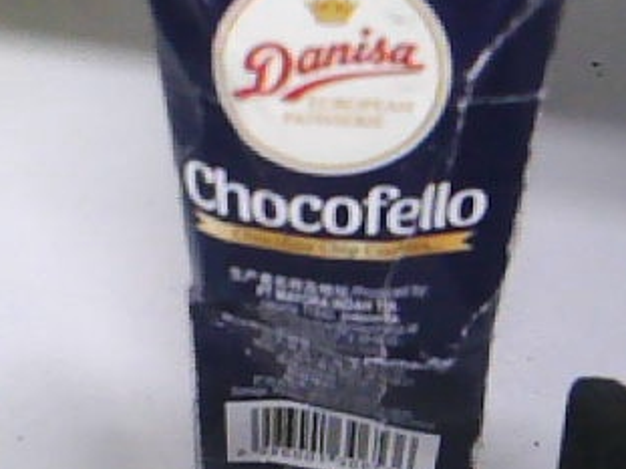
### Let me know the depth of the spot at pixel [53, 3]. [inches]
approximately 11.9 inches

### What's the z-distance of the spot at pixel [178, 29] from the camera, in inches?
approximately 3.9 inches

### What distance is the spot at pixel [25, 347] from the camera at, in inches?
approximately 8.0 inches

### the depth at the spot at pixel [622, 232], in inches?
approximately 9.2 inches

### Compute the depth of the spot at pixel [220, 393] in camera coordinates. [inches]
approximately 5.6 inches

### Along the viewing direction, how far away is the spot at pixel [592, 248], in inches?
approximately 9.1 inches

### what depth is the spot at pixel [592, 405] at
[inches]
approximately 4.3 inches

